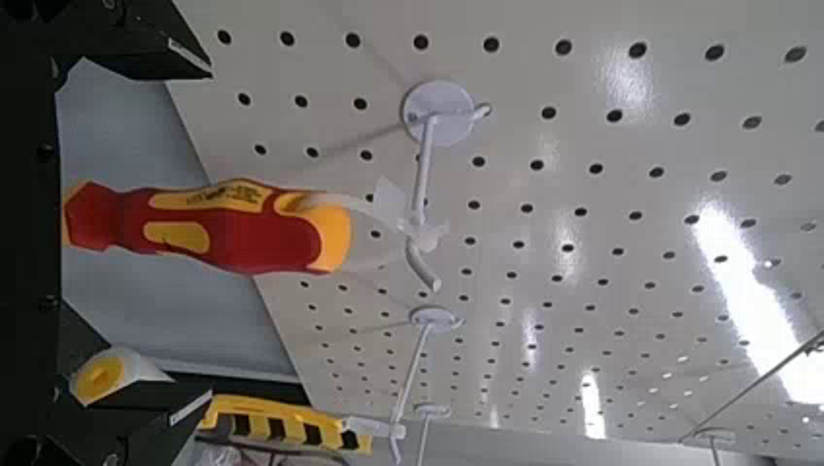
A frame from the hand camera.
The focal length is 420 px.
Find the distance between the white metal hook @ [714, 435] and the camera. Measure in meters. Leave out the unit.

0.412

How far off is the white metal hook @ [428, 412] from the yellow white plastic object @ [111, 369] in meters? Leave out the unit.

0.300

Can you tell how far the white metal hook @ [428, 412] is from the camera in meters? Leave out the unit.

0.449

